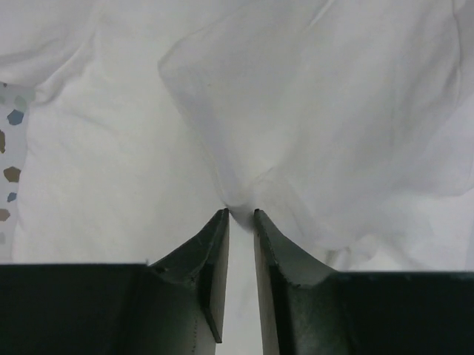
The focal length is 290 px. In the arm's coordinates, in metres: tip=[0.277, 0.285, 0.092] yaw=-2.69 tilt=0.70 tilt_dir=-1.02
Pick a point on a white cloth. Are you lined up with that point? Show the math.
White cloth: pixel (117, 186)
Going straight down, the gripper lands at: (249, 187)
Error right in the picture ≈ -0.111 m
Error up in the picture ≈ -0.003 m
Picture right, in the arm's axes = (cos(yaw), sin(yaw)) = (cos(-2.69), sin(-2.69)) = (-0.900, -0.436)
Picture up, in the arm's axes = (-sin(yaw), cos(yaw)) = (0.436, -0.900)
Move = error right * picture right + error up * picture up = -0.111 * (-0.900, -0.436) + (-0.003) * (0.436, -0.900) = (0.099, 0.051) m
Goal = tip + move = (0.277, 0.285) + (0.099, 0.051) = (0.376, 0.336) m
Length of the move = sqrt(0.099^2 + 0.051^2) = 0.111 m
Lined up (within 0.02 m)? 0.111 >= 0.02, so no
